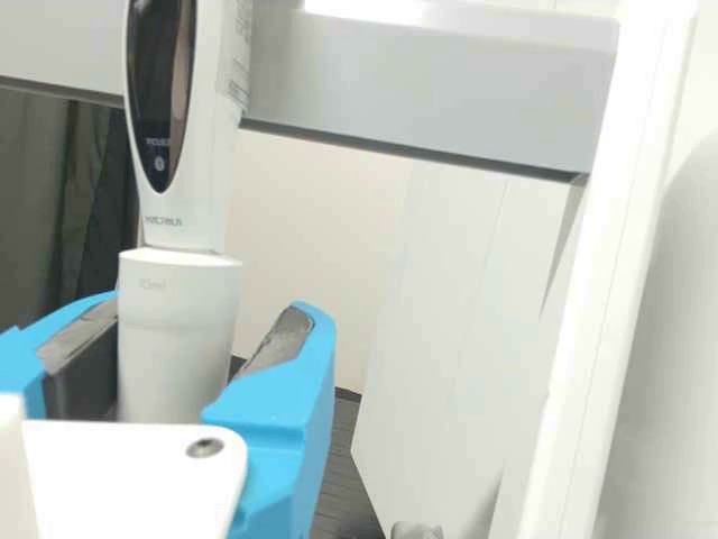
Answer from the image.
How far is the spot at pixel column 469, row 136 from where the picture was taken?
16.0 cm
How far is the spot at pixel column 645, row 302 from where the picture was taken?
19.7 cm
How far is the spot at pixel column 487, row 391 from where the picture was taken?
27.5 cm
How far is the spot at pixel column 406, row 87 from where the picture was taken?
16.2 cm
How far is the spot at pixel column 250, row 301 from where the picture was taken?
108.9 cm
How far is the spot at pixel column 304, row 129 from where the picture was taken?
17.3 cm
Compute the depth of the spot at pixel column 597, row 338 in camera coordinates.
14.6 cm
Distance from the spot at pixel column 406, row 87 to the spot at pixel column 645, row 302?
12.7 cm
